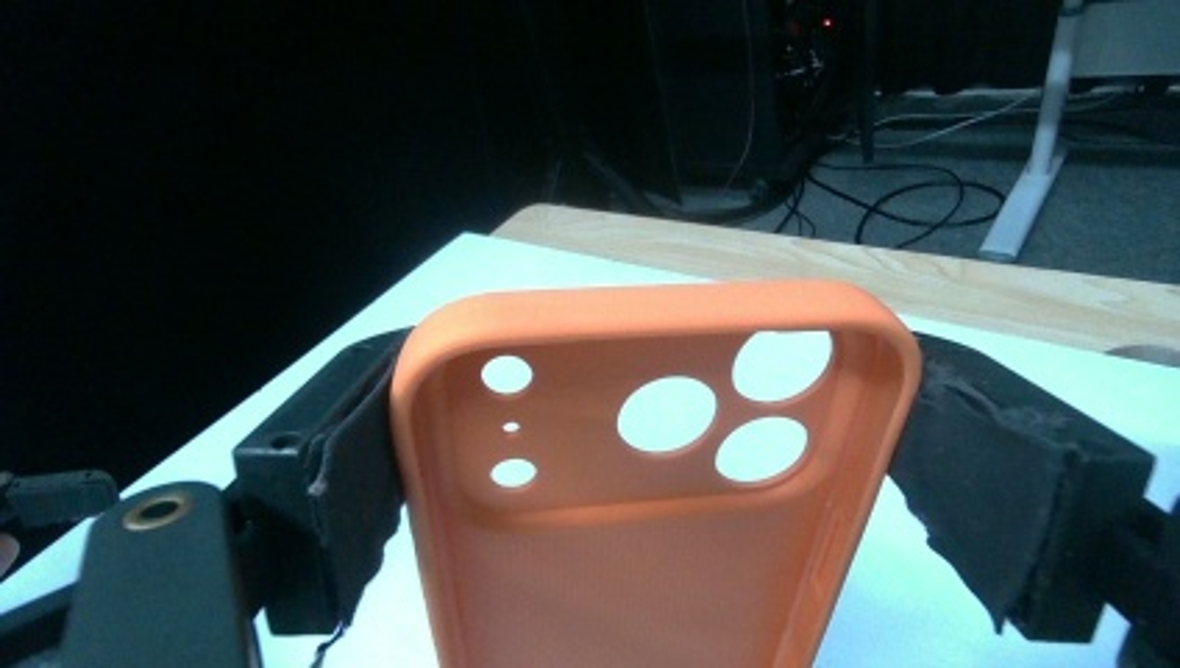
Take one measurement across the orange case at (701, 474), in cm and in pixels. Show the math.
True size ≈ 6.9 cm
Opposite edges: (404, 474), (883, 474)
Size in the image = 883 − 404 = 479 px
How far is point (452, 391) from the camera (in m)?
0.085
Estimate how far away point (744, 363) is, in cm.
38.1
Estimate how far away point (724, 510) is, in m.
0.096
